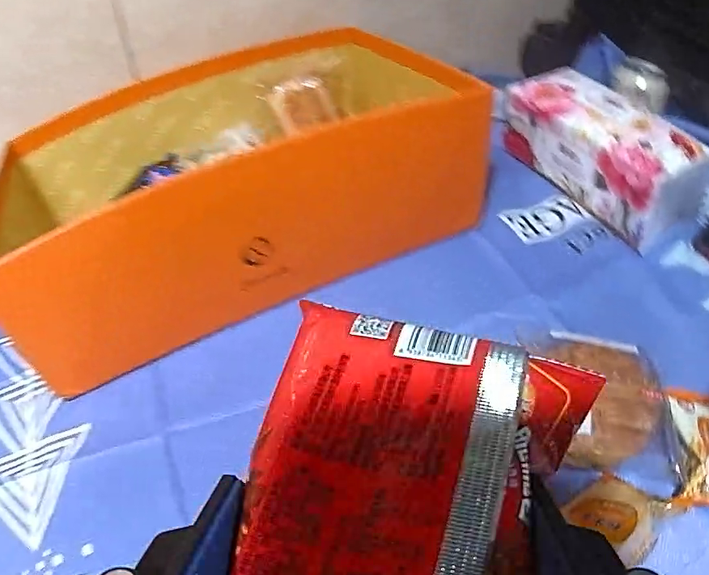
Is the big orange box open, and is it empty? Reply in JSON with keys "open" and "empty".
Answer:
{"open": true, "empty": false}
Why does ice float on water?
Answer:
Ice floats because water expands as it freezes, making it less dense than the liquid.
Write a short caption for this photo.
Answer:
A gripper holds a shiny packet over a table scattered with snacks and boxes.
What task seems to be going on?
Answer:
A gripper seems to be picking up packaged snacks, perhaps to put them in a box.
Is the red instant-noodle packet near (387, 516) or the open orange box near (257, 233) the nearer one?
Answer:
the red instant-noodle packet
